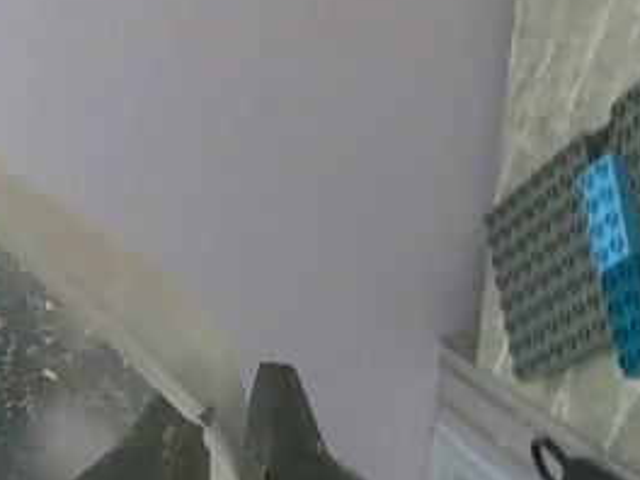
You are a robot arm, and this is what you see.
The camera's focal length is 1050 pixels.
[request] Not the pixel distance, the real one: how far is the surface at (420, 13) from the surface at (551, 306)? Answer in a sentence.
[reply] A string stretched from the surface at (420, 13) to the surface at (551, 306) would measure 25.0 centimetres.
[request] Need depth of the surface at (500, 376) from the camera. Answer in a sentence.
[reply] The camera sees the surface at (500, 376) at a depth of 78.5 centimetres.
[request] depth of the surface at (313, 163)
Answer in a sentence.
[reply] Judging by eye, the surface at (313, 163) is 79.3 centimetres from the camera.
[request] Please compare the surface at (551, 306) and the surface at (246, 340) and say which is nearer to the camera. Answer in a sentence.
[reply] Comparing how far the surface at (551, 306) and the surface at (246, 340) are from the camera, the nearer is the surface at (551, 306).
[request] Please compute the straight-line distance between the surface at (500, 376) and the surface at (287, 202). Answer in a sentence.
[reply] The distance of the surface at (500, 376) from the surface at (287, 202) is about 20.5 centimetres.
